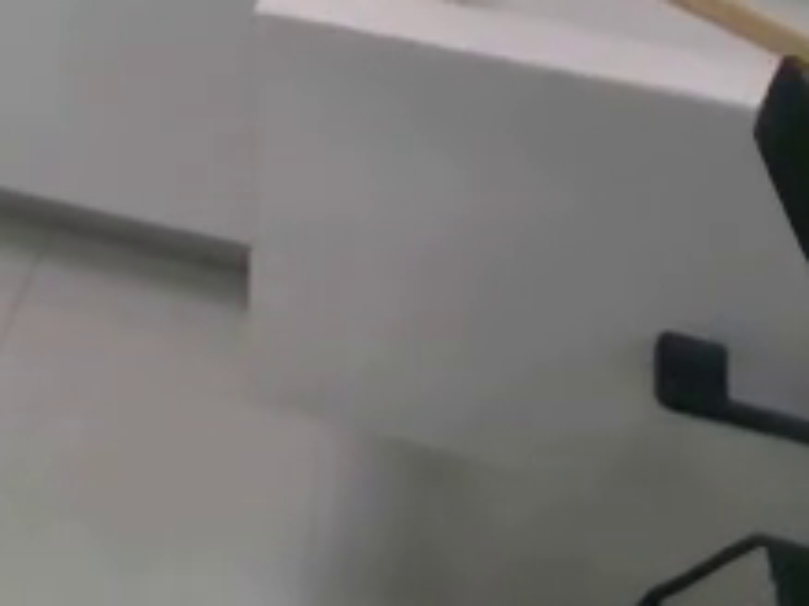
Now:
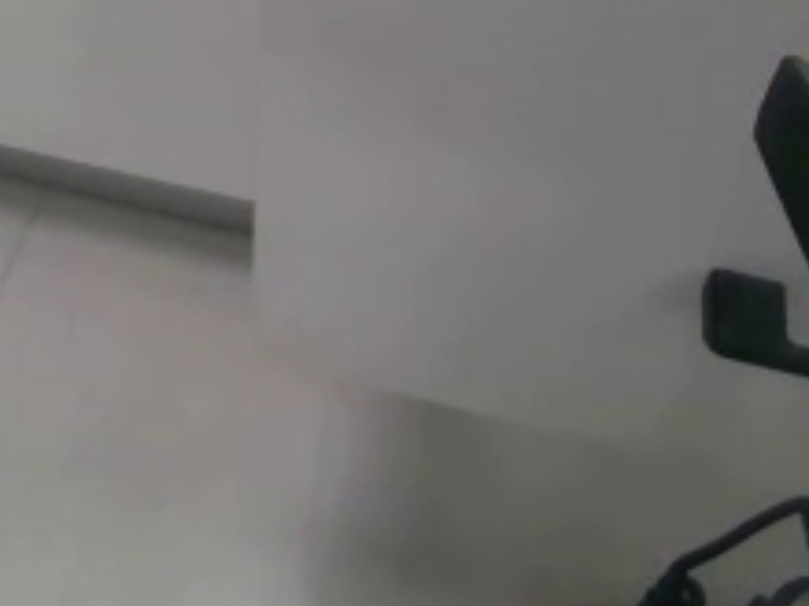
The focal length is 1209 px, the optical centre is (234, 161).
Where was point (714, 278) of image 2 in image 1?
[664, 340]
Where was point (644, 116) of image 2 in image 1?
[600, 200]
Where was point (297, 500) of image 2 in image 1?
[291, 531]
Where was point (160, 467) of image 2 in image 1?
[160, 499]
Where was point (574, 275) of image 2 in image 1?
[542, 335]
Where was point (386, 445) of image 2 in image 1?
[376, 478]
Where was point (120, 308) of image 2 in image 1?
[120, 346]
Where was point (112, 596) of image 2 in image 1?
out of view
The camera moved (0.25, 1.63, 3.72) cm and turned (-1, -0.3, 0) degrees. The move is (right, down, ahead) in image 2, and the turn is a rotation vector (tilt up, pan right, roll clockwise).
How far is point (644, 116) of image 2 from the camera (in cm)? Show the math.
Same point in image 1: (600, 200)
Lens distortion: small
Without the rotation = (600, 200) rotated by (1, 0.3, 0) degrees = (607, 179)
Shift in y = 179 - 116 = 63 px
Pixels from centre = 179 - 161 = 18 px
Depth = (focal length * move down - pixels from centre * move ahead) / shift = (1209 * 1.63 - 18 * 3.72) / 63 = (1970.67 - 66.96) / 63 = 1903.71 / 63 = 30.2 cm
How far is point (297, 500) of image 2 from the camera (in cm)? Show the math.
Same point in image 1: (291, 531)
Lens distortion: small
Without the rotation = (291, 531) rotated by (1, 0.3, 0) degrees = (297, 508)
Shift in y = 508 - 500 = 8 px, too small to triangulate
Depth by eye ~ 75.7 cm
